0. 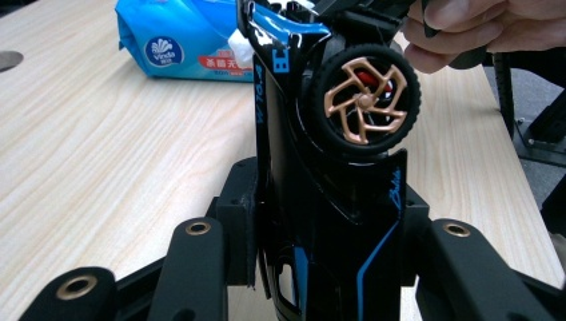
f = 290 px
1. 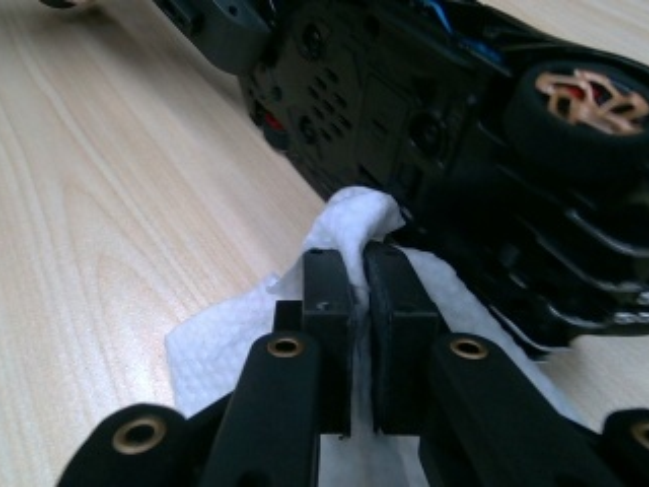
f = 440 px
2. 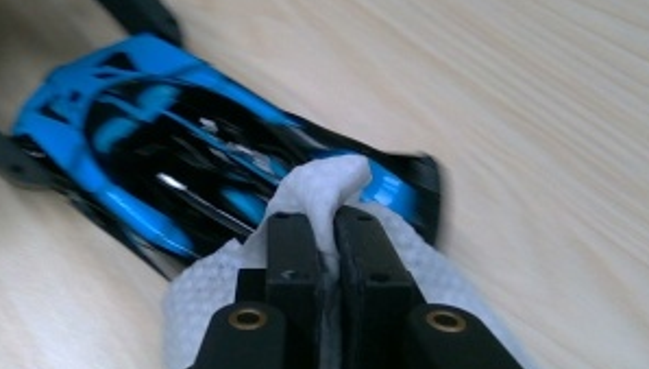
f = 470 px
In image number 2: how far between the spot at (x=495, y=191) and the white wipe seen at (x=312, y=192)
0.098 metres
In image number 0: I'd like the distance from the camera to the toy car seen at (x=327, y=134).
0.061 metres
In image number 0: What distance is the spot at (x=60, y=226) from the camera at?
0.187 metres
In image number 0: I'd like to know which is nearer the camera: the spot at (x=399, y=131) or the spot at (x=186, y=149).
the spot at (x=399, y=131)
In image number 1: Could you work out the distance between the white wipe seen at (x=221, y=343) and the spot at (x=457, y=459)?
0.059 metres
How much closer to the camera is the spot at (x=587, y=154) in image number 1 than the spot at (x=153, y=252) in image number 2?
0.065 metres
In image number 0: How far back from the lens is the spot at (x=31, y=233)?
0.183 metres
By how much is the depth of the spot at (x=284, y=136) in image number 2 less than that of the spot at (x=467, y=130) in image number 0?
0.114 metres
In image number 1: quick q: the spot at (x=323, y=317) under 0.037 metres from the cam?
nope
